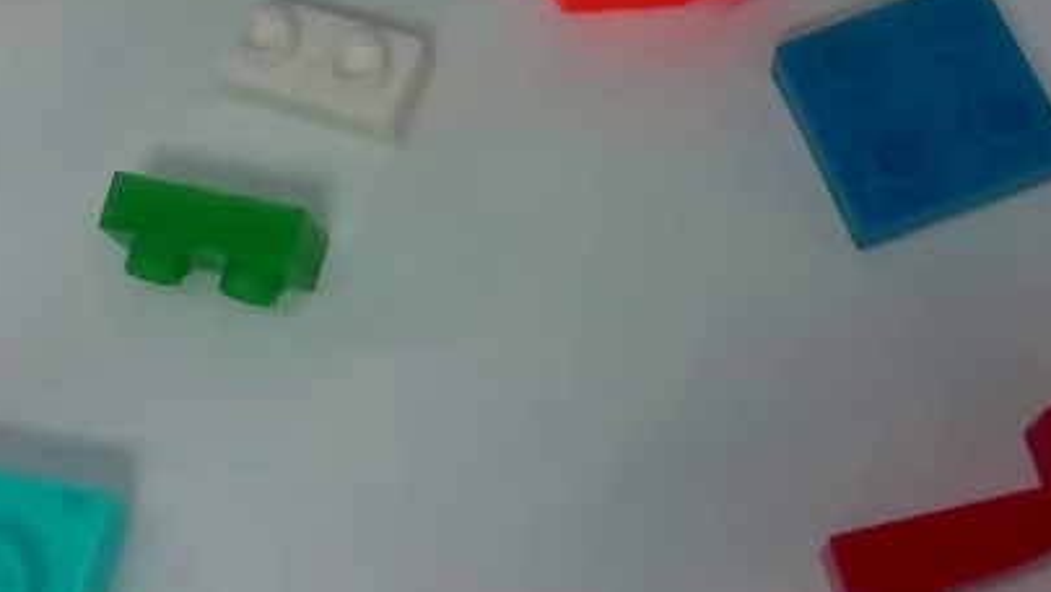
The width across the white block works out to 0.7 inches.
The estimated length of the white block is 1.2 inches.
